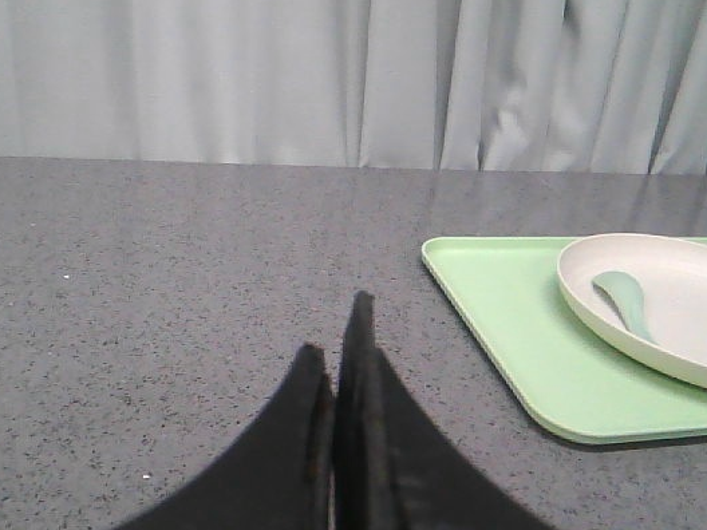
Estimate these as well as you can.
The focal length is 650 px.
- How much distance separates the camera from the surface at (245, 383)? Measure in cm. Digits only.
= 40.6
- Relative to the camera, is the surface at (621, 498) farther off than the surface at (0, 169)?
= No
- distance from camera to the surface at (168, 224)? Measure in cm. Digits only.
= 60.3
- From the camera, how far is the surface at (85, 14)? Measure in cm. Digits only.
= 67.1
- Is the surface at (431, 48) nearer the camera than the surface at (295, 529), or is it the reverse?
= surface at (295, 529)
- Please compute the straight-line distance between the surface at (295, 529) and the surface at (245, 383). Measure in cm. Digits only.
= 35.1
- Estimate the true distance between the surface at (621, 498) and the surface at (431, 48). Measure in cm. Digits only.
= 55.1
